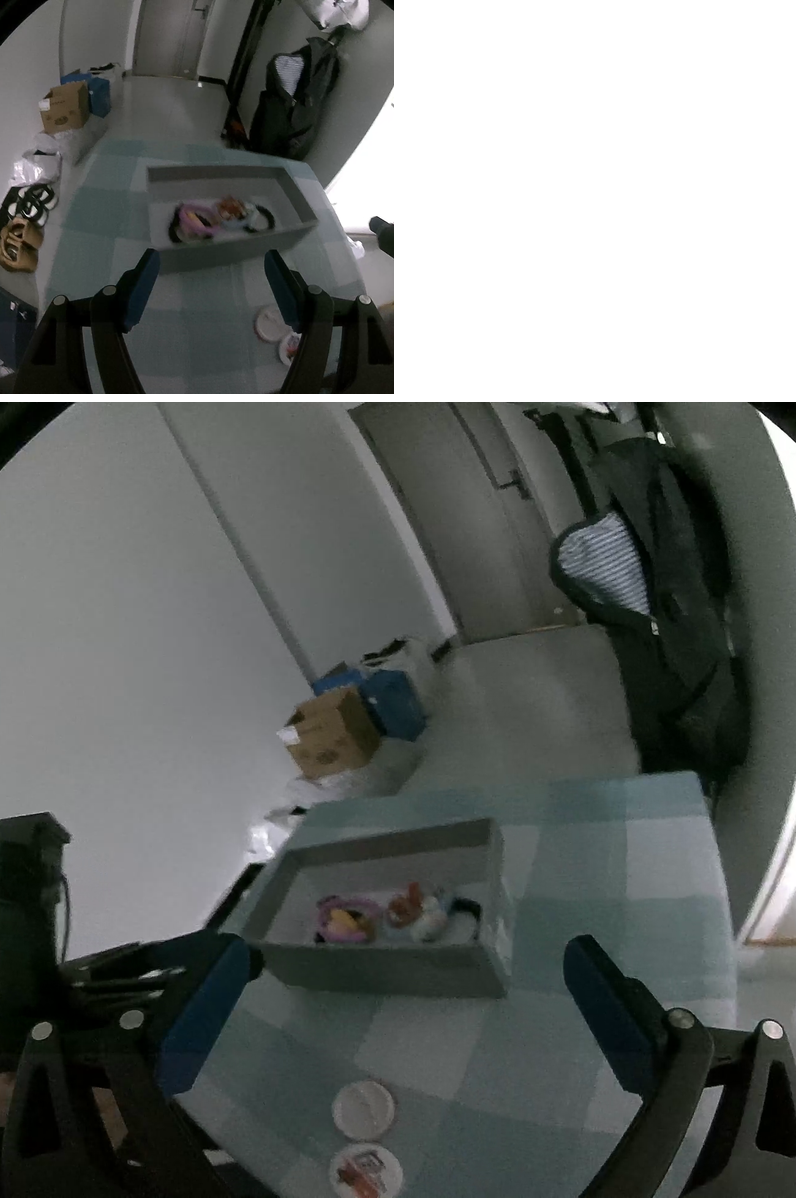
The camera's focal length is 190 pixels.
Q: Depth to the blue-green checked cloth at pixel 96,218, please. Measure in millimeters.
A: 208 millimetres.
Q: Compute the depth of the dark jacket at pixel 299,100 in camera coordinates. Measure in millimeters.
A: 416 millimetres.
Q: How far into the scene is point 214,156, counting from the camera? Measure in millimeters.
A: 334 millimetres.
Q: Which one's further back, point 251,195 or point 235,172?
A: Point 251,195.
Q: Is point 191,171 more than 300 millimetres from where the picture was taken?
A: Nope.
